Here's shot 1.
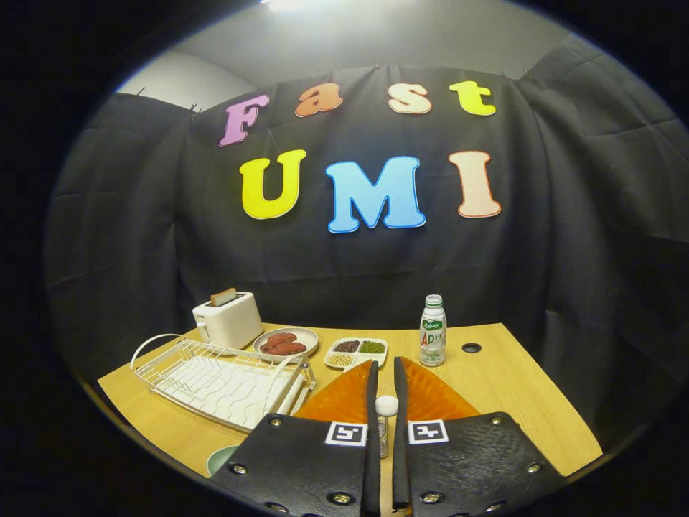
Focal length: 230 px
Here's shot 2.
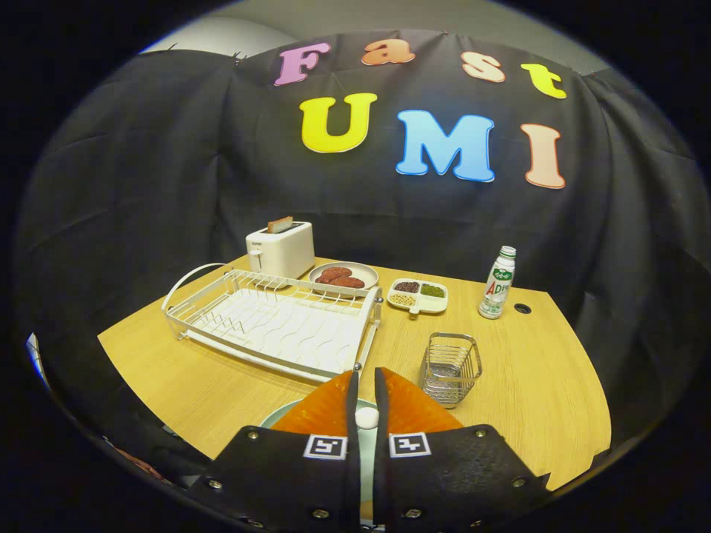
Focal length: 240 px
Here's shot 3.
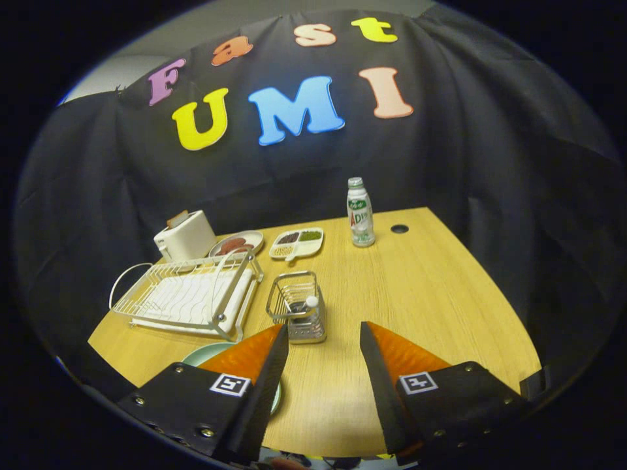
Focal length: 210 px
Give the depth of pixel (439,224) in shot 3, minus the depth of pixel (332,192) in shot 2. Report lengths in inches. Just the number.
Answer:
-10.5
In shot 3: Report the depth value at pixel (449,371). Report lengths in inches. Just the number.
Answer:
2.3
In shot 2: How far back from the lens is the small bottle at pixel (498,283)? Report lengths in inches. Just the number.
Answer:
19.0
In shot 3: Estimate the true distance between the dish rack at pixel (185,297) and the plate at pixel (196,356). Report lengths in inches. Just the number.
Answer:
10.5
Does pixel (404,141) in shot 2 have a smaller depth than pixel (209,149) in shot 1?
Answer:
yes
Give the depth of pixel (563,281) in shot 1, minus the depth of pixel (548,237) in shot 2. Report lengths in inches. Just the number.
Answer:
-5.3
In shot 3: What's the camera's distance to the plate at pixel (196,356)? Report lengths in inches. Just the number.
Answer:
9.9
